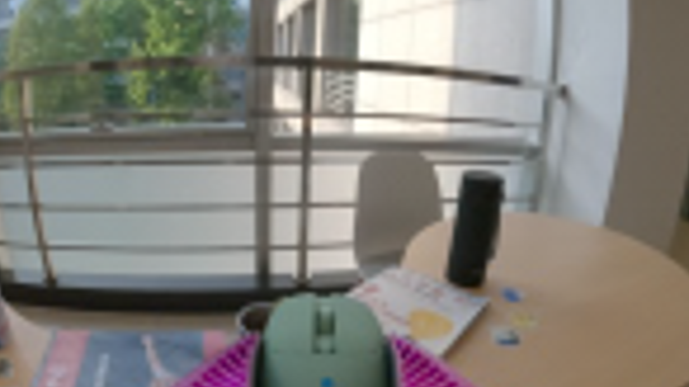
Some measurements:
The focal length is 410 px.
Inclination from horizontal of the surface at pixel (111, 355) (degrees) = 1
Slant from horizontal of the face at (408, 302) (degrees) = 1
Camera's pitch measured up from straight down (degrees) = 72
